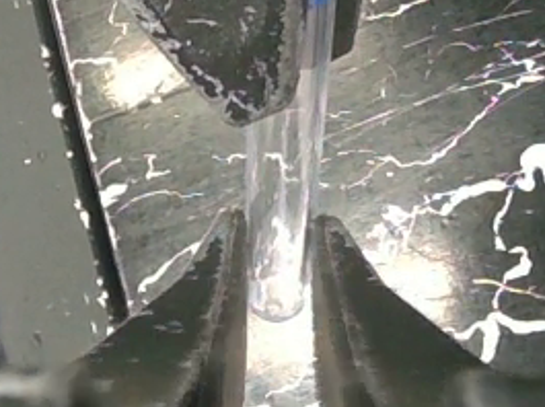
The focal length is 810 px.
Prompt: Camera distance of the spot at (144,292)? Tell me briefly.
Response: About 34.5 centimeters from the camera.

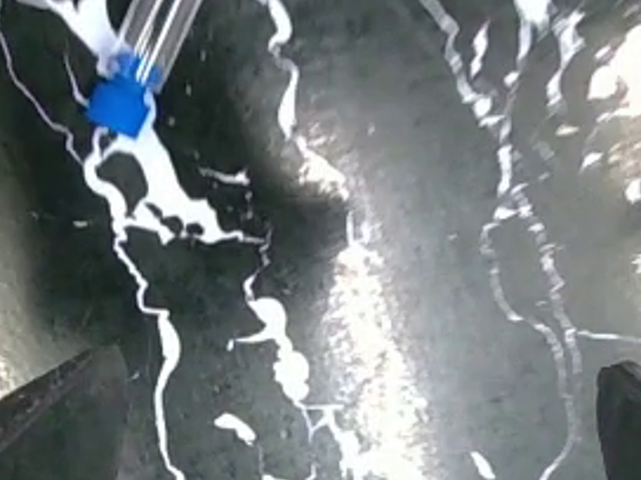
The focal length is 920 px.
Prompt: Camera distance of the spot at (130,349)? Tell me briefly.
Response: About 22.3 centimeters from the camera.

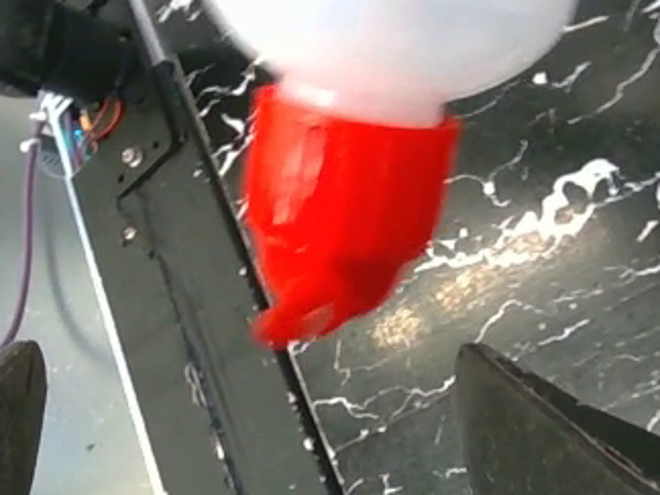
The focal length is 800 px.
Prompt: Camera distance of the spot at (491,282)? Tell me briefly.
Response: About 40.0 centimeters from the camera.

